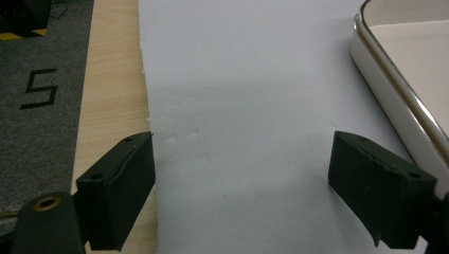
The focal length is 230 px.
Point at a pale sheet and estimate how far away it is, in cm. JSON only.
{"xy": [257, 87], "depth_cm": 13.3}
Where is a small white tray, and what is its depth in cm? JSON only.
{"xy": [399, 44], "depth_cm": 14.9}
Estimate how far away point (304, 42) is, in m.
0.153
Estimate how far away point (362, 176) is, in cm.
7.2
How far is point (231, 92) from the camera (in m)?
0.130
